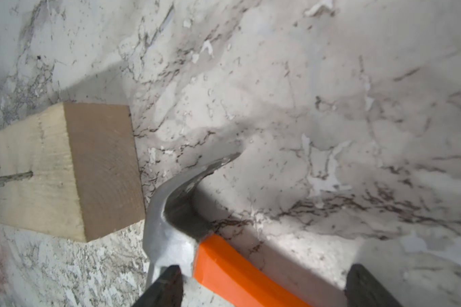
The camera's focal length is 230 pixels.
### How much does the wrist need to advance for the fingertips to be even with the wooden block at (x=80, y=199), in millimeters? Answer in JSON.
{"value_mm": 43}

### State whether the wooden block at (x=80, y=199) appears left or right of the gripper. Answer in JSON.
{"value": "left"}

